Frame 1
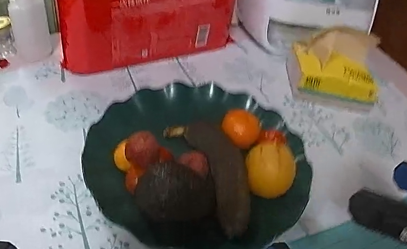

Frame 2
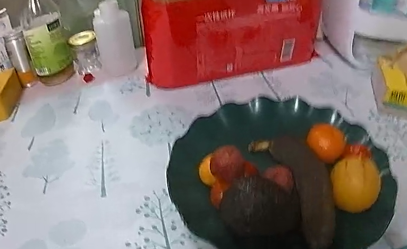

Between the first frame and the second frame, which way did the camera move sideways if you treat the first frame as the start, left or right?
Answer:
left
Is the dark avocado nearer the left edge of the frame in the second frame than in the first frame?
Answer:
no
